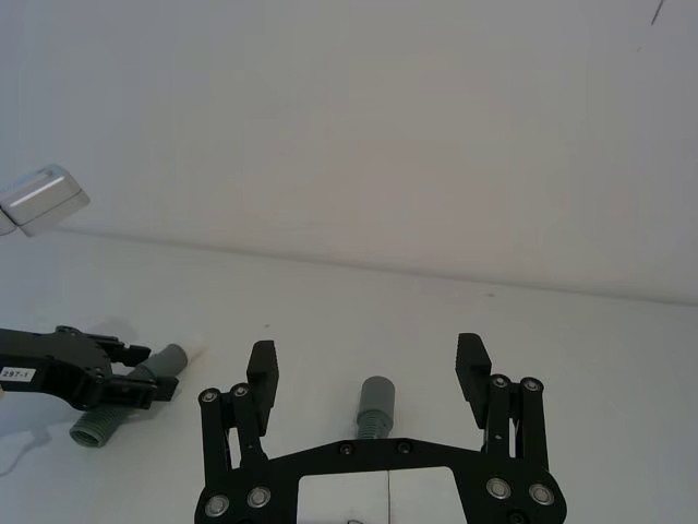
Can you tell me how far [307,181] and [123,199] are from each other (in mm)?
316

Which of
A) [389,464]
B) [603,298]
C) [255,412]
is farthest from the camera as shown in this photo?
[603,298]

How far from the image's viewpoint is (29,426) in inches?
13.43

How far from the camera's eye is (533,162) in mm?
519

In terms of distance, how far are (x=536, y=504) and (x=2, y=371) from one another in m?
0.302

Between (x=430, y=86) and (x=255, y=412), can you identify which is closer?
(x=255, y=412)

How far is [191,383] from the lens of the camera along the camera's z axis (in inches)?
15.36

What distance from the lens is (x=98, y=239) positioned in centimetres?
68.0

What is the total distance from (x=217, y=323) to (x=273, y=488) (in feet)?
1.295

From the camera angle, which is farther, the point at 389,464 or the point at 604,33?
the point at 604,33

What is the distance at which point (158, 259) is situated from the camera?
62.3 centimetres

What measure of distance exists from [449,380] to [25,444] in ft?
1.160

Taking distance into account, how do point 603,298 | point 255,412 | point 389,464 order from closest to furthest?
1. point 389,464
2. point 255,412
3. point 603,298

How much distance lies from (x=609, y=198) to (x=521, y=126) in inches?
5.71

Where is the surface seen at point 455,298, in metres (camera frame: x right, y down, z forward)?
(0.131, 0.046, 0.538)

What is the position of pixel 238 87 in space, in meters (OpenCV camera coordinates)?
(-0.144, -0.222, 0.544)

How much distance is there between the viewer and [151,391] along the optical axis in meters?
0.337

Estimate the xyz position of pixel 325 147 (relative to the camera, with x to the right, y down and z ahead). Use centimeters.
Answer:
(-3.3, -14.8, 55.8)

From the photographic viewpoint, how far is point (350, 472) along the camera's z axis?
10.9 cm

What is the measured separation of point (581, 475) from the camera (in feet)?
1.056

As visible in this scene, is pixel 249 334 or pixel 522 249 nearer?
pixel 249 334

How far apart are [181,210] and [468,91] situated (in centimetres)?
45.1

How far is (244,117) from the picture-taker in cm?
56.3
